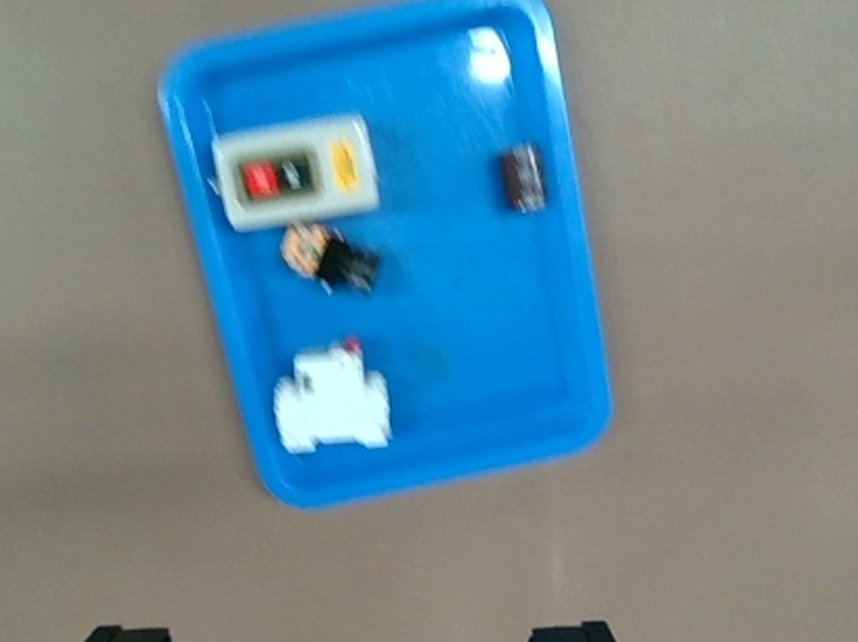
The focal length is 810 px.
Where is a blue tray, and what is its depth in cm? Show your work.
Pixel: (475, 324)
Edges: (345, 15), (443, 479)
Apparent size = sqrt((443 - 345)^2 + (479 - 15)^2) = 474 px
Actual size ≈ 33.1 cm
Depth = focal length * actual size / apparent size = 810 * 33.1 / 474 = 56.6 cm
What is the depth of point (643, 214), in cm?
58.5
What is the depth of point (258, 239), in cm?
57.5
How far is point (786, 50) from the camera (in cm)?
56.0
